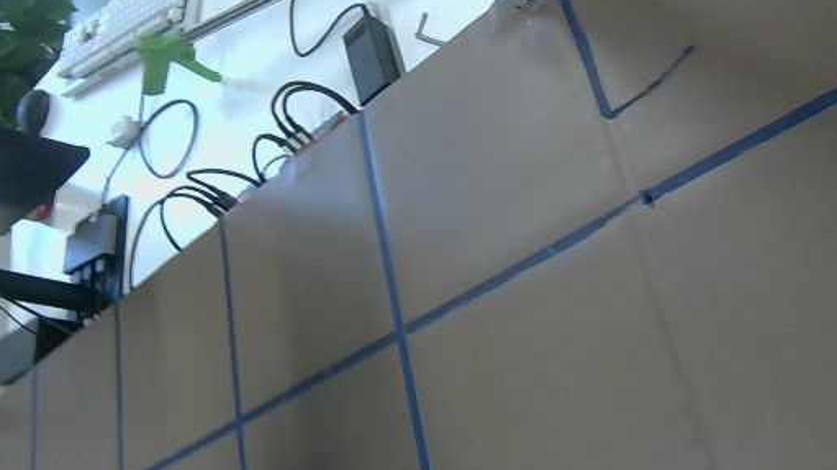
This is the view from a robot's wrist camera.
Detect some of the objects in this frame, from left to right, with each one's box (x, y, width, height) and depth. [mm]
green clamp: [134, 29, 87, 66]; 1008 mm
black power adapter: [342, 13, 59, 93]; 835 mm

